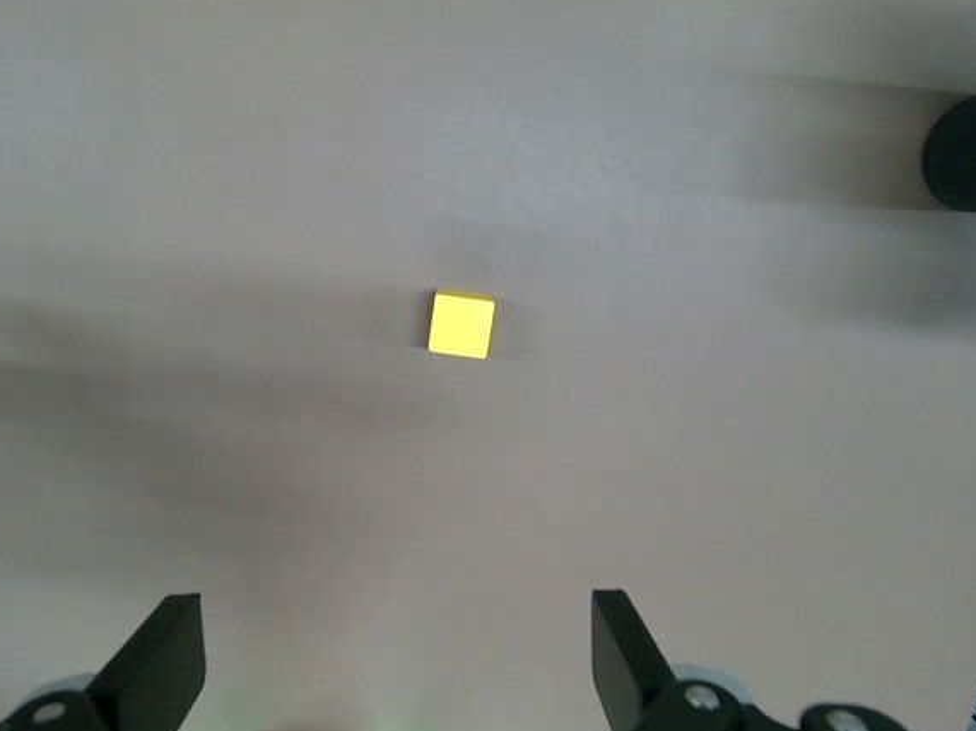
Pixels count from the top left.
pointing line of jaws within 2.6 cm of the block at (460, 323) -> no
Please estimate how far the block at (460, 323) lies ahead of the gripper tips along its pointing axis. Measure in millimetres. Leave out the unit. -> 393
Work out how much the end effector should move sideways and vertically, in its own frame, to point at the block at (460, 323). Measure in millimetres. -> right 30, then up 47
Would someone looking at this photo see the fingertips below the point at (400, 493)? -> yes
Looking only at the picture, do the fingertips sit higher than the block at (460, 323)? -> no
